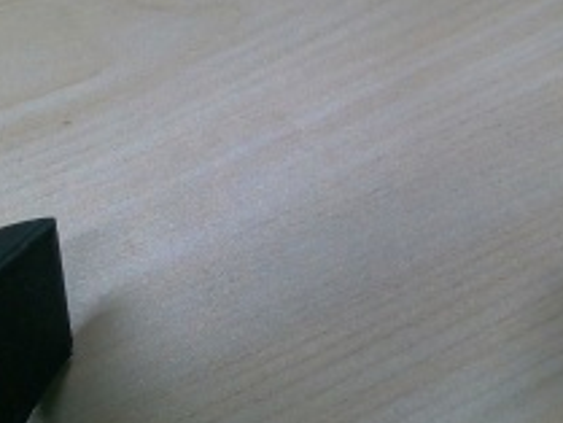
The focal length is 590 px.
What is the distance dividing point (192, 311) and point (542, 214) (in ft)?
0.29

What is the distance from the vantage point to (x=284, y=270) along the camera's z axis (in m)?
0.14

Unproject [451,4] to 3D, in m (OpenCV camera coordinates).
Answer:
(0.051, -0.062, 0.174)

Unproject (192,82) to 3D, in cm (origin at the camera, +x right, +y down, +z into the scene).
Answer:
(-2.4, -3.6, 16.2)

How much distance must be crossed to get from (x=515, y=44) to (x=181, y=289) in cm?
11.6

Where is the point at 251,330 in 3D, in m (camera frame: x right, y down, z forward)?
(-0.007, 0.026, 0.131)

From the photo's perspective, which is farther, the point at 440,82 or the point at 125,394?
the point at 440,82

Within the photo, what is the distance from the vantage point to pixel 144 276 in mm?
137

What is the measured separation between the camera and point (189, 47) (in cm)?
16.8

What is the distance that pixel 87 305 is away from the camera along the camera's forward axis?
0.443 feet

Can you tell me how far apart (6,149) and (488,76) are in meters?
0.13

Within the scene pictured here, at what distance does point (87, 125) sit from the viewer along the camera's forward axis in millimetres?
156

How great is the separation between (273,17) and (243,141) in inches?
1.76

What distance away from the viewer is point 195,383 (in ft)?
0.41

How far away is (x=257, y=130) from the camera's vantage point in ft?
0.51

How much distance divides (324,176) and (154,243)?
0.147 feet

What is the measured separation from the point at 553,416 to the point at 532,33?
10.7 centimetres

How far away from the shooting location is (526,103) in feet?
0.52

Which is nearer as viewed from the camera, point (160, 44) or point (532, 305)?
point (532, 305)

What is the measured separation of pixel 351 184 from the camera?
0.482ft
